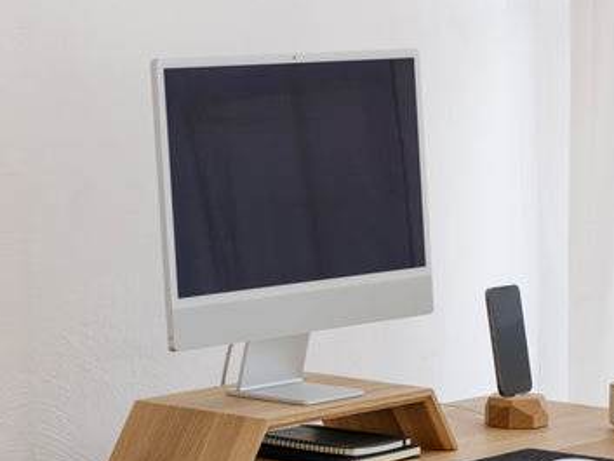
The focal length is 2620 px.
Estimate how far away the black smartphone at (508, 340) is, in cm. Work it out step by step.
Opposite edges: (501, 285), (516, 395)
Physical span parallel to the image plane ≈ 15.5 cm
Apparent span = √((516 - 501)² + (395 - 285)²) = 111 px
Distance from the camera = focal length × physical span / apparent span = 2620 × 15.5 / 111 = 365.9 cm
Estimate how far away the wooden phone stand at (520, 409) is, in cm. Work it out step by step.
Opposite edges: (484, 413), (548, 413)
Physical span parallel to the image plane ≈ 8.9 cm
Apparent span = 548 - 484 = 64 px
Distance from the camera = focal length × physical span / apparent span = 2620 × 8.9 / 64 = 364.3 cm
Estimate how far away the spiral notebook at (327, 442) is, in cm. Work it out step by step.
Opposite edges: (268, 431), (399, 449)
Physical span parallel to the image plane ≈ 17.1 cm
Apparent span = √((399 - 268)² + (449 - 431)²) = 132 px
Distance from the camera = focal length × physical span / apparent span = 2620 × 17.1 / 132 = 339.4 cm
